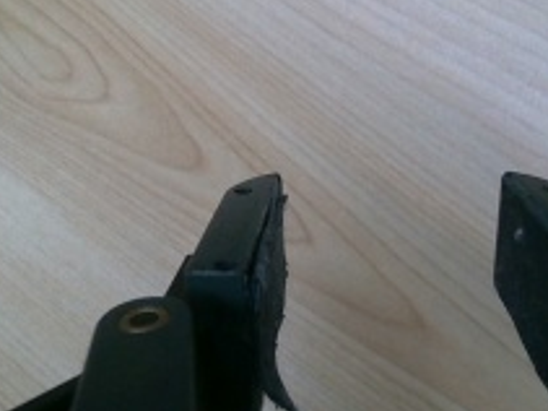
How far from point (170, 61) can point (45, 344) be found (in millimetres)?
91

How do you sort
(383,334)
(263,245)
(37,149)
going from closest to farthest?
(263,245)
(383,334)
(37,149)

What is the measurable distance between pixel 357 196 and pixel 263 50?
0.175 ft

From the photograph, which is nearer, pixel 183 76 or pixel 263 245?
pixel 263 245

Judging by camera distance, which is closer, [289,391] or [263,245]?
[263,245]

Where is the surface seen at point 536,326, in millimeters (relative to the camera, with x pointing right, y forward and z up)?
(40, 83, -19)

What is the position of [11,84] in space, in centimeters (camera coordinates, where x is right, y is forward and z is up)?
(-8.1, 18.4, 3.8)

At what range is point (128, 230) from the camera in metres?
0.174

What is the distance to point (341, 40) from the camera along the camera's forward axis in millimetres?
169

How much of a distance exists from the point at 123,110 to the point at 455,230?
0.106 m

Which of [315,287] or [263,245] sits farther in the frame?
[315,287]

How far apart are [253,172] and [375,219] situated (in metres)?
0.039

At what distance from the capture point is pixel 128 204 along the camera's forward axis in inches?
6.88

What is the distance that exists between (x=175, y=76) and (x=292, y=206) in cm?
5.4

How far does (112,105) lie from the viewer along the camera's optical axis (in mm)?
179

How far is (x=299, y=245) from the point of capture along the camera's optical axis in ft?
0.541

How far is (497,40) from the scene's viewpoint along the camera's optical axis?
16.2cm

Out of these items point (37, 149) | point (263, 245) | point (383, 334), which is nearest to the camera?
point (263, 245)

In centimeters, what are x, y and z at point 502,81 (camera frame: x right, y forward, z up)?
(6.8, 16.0, 3.7)

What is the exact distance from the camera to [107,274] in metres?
0.174

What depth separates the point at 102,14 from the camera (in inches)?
7.18

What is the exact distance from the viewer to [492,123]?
0.159m

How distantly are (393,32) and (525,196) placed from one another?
3.73 inches
